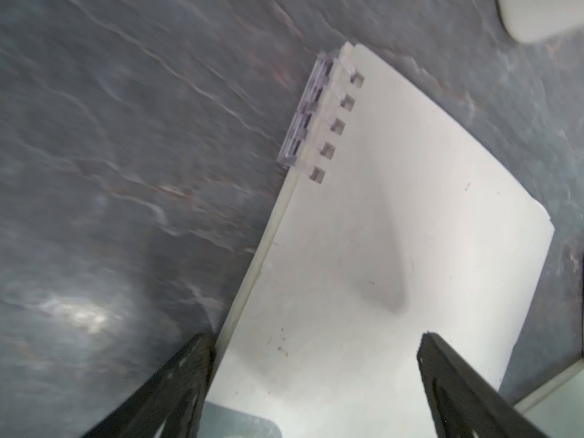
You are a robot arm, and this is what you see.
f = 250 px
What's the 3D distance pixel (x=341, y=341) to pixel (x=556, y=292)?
roughly 20.1 cm
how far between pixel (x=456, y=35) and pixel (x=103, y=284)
roughly 18.2 cm
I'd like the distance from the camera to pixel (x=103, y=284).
roughly 8.8 cm
